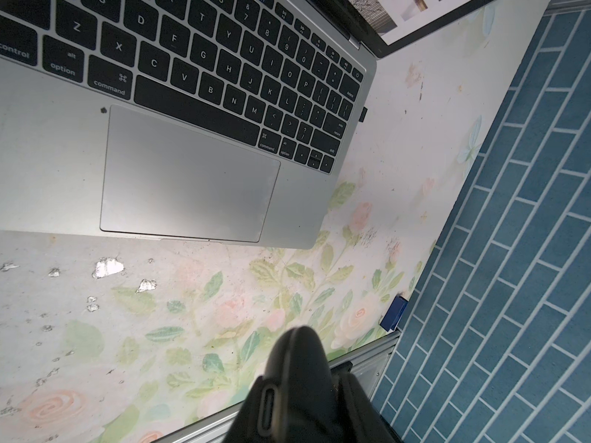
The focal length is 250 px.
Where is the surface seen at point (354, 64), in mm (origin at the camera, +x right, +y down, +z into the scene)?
(60, -147, 257)

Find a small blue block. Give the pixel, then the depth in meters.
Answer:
[394,314], 0.573 meters

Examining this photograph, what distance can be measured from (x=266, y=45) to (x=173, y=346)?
0.965 ft

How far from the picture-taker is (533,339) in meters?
0.46

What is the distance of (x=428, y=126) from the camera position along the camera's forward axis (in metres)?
0.38

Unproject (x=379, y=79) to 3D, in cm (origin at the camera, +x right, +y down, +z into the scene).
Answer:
(9.7, -15.2, 29.3)

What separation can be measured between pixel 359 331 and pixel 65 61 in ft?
1.88

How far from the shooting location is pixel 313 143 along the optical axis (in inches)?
10.48

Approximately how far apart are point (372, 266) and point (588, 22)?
0.52 metres

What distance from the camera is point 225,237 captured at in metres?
0.26

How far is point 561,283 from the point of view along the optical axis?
1.410 feet

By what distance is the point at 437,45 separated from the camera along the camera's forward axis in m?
0.32

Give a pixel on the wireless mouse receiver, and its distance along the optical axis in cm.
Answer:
(363, 113), 29.4 cm

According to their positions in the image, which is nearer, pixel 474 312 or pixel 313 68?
pixel 313 68

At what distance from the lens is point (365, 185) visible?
0.35 meters

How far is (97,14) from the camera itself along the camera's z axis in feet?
0.51

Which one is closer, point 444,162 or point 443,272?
point 444,162

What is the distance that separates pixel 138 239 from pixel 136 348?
4.60 inches

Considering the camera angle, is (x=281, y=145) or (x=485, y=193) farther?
(x=485, y=193)

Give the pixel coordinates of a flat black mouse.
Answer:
[297, 356]
